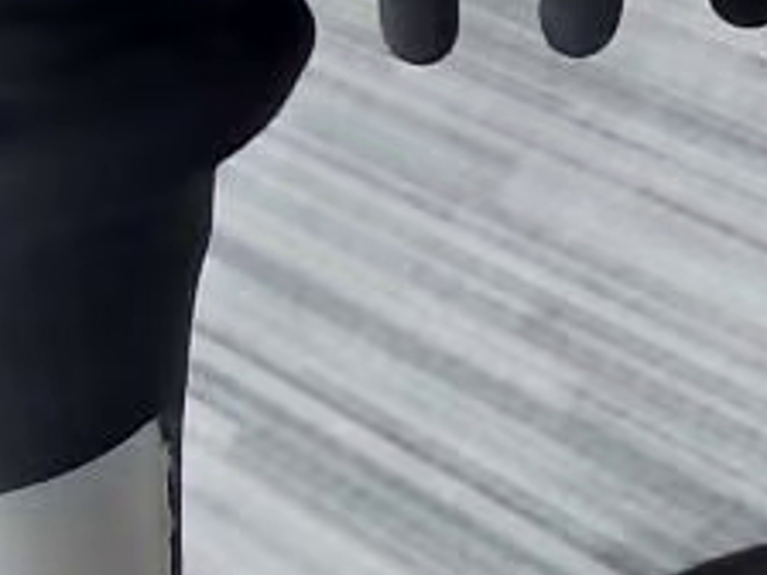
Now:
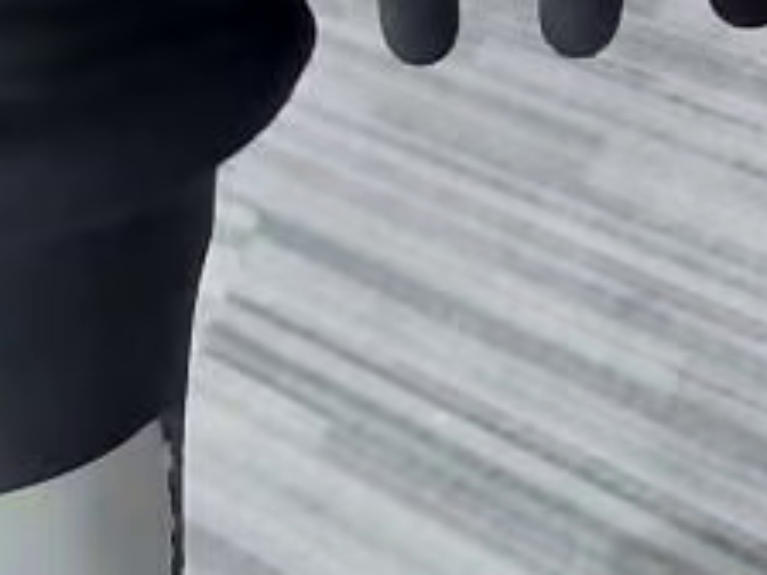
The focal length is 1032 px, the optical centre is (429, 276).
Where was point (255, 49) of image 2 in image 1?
on the gripper
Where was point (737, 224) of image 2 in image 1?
[638, 249]
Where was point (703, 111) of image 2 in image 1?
[611, 137]
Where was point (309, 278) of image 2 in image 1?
[225, 284]
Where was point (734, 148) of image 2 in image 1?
[639, 175]
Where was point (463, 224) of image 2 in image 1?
[377, 237]
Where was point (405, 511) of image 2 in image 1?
[307, 517]
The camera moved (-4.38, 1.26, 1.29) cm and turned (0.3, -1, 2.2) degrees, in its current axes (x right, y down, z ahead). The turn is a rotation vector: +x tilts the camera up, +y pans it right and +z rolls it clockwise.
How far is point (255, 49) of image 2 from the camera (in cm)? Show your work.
In image 1: it moves with the camera, so can't triangulate
Depth by eye ≈ 6.2 cm
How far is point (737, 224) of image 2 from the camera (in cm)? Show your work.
In image 1: (638, 249)
Lens distortion: small
Without the rotation = (638, 249) rotated by (-0.3, 1, -2.2) degrees = (656, 246)
Parallax in x = 656 - 737 = -81 px
Pixels from centre = 656 - 429 = 227 px
Depth = (focal length · move right - pixels from centre · move ahead) / parallax = (1032 · (-4.38) - 227 · 1.29) / (-81) = (-4520.16 - 292.83) / (-81) = -4812.99 / (-81) = 59.4 cm
